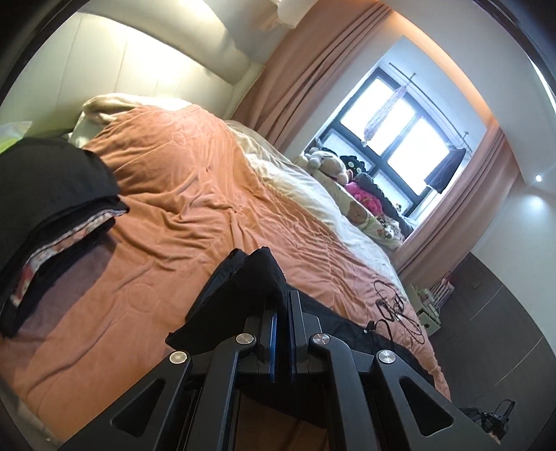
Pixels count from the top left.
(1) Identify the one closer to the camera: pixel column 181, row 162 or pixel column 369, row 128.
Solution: pixel column 181, row 162
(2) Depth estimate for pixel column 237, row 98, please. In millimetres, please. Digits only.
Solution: 1300
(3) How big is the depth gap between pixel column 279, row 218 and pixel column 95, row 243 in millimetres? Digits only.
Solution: 552
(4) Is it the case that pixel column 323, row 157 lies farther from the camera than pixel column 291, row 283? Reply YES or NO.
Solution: YES
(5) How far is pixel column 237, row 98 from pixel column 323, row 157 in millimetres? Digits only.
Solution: 801
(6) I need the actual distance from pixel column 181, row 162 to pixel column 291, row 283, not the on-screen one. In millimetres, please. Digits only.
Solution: 420
